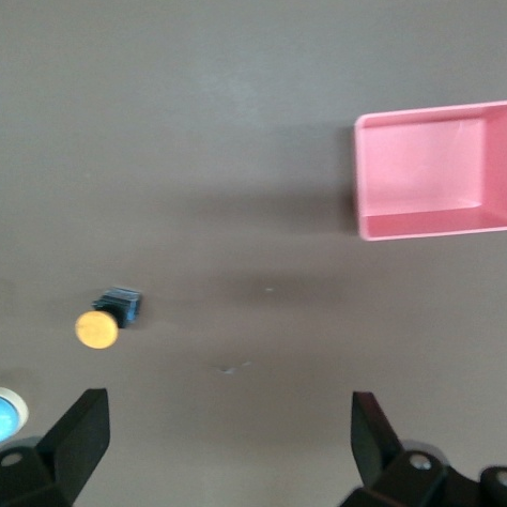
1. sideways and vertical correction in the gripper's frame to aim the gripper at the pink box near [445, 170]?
Shift 19.9 cm right and 11.2 cm up.
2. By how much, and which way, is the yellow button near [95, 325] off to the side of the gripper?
That's 14.7 cm left.
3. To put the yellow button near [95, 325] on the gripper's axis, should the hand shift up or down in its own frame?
Go down.
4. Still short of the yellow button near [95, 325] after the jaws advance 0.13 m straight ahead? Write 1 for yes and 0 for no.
1
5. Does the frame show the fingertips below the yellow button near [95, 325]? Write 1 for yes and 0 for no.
1.
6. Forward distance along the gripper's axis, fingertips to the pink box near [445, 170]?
That'd be 26.6 cm.
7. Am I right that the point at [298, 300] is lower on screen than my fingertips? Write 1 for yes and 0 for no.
0.
